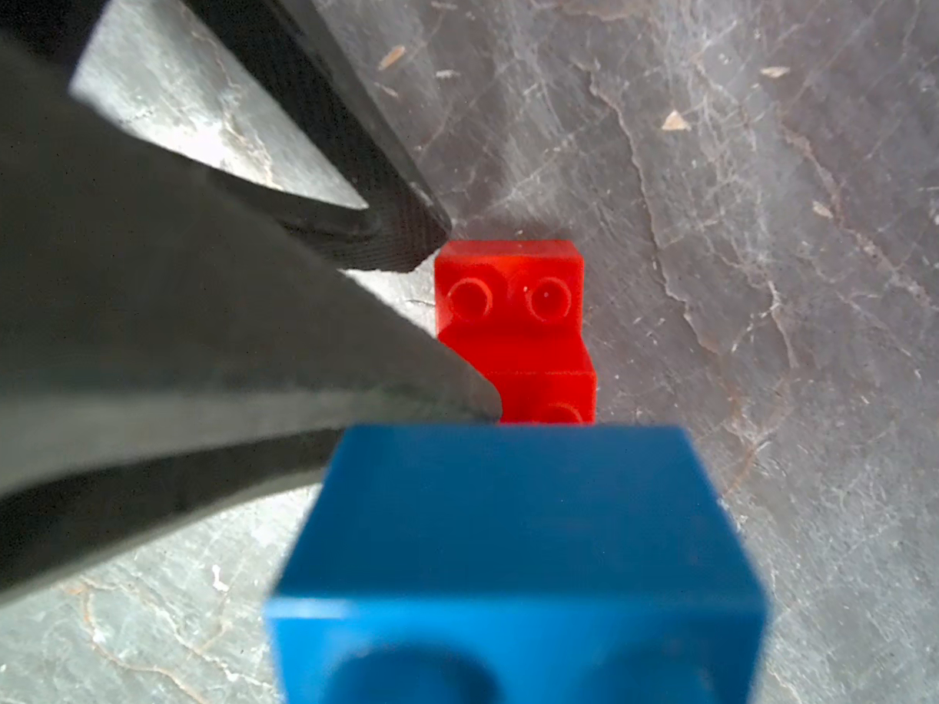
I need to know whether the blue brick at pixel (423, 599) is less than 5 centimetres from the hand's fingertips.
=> No
